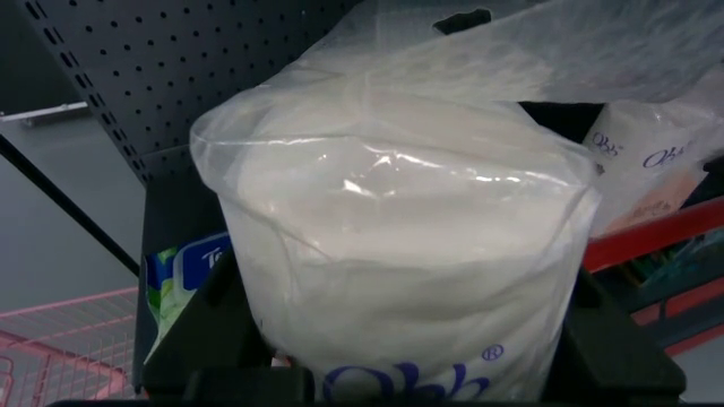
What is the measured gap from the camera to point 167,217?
0.485 metres

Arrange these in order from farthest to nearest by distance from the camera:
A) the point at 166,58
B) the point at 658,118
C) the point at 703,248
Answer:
the point at 703,248 > the point at 166,58 > the point at 658,118

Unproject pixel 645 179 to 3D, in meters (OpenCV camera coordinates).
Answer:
(0.274, -0.030, 0.351)

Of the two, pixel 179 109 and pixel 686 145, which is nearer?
pixel 686 145

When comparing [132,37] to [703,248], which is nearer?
[132,37]

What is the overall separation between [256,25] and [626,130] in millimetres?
408

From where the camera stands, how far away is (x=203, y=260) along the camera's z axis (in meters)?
0.357

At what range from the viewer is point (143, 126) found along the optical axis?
1.584 feet

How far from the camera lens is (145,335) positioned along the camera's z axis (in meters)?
0.373

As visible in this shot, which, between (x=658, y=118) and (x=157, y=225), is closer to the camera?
(x=658, y=118)

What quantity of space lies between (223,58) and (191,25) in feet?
0.159

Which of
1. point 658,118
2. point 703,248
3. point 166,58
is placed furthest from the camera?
point 703,248

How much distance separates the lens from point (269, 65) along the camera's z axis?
47.7 cm

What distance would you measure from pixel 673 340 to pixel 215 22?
1169 mm

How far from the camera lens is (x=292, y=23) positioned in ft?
1.481

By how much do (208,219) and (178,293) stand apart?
0.159 m

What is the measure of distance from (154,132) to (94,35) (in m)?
0.128

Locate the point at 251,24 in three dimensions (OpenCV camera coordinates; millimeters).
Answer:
(-128, -222, 439)

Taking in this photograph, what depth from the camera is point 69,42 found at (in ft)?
1.304

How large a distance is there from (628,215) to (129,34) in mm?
584

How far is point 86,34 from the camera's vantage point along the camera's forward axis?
0.398 m

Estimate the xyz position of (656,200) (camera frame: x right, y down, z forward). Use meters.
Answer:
(0.323, -0.011, 0.398)

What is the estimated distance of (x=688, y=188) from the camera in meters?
0.400
